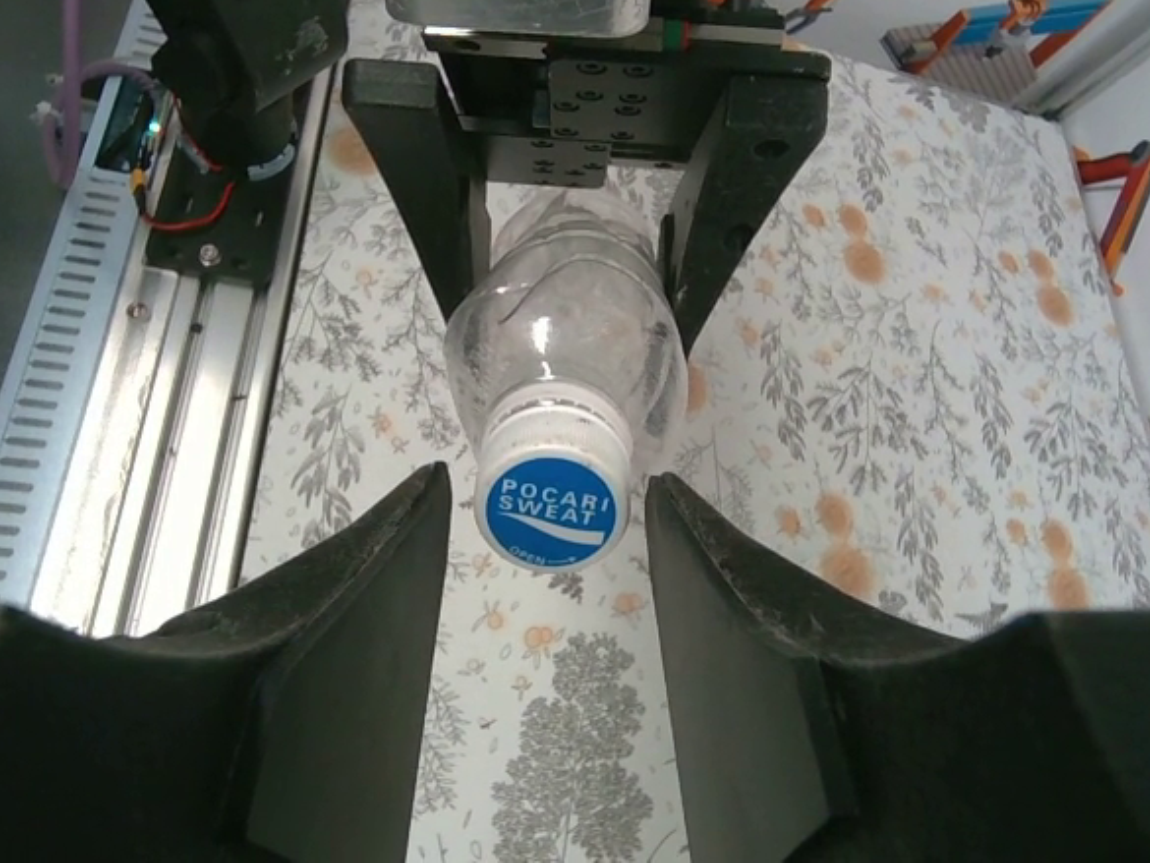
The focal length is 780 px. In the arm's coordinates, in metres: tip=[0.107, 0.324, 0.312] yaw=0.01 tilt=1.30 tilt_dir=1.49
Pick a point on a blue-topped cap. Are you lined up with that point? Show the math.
Blue-topped cap: pixel (551, 510)
Going straight down, the gripper lands at: (545, 487)
Offset right in the image ≈ -0.001 m
Offset up in the image ≈ -0.006 m
Image right, in the arm's axes = (cos(yaw), sin(yaw)) = (cos(0.01), sin(0.01)) = (1.000, 0.010)
Image up, in the arm's axes = (-sin(yaw), cos(yaw)) = (-0.010, 1.000)
Move = offset right · image right + offset up · image up = -0.001 · (1.000, 0.010) + (-0.006) · (-0.010, 1.000) = (-0.001, -0.006) m
Target = tip + move = (0.107, 0.324) + (-0.001, -0.006) = (0.106, 0.318) m
Distance to move = √((-0.001)² + (-0.006)²) = 0.006 m
Lined up (within 0.02 m)? 0.006 < 0.02, so yes
